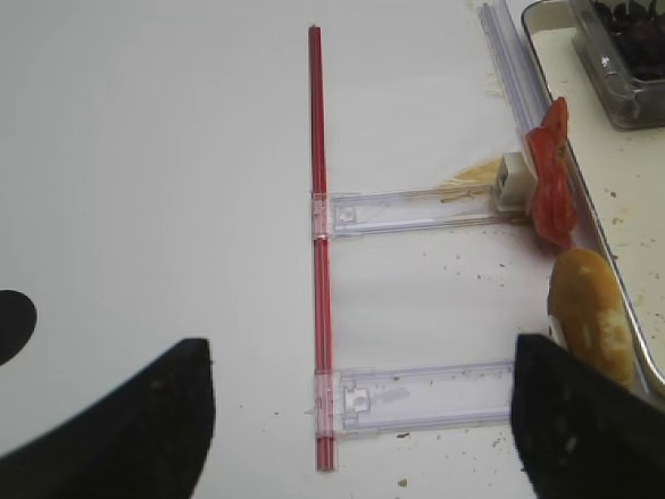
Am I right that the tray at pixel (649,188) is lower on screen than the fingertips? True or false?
false
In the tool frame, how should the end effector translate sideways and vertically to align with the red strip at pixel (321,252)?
left by 25mm, then down by 77mm
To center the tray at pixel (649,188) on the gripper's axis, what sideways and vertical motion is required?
right by 211mm, then down by 38mm
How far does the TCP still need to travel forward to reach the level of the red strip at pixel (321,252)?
260mm
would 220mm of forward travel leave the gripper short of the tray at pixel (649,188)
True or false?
true
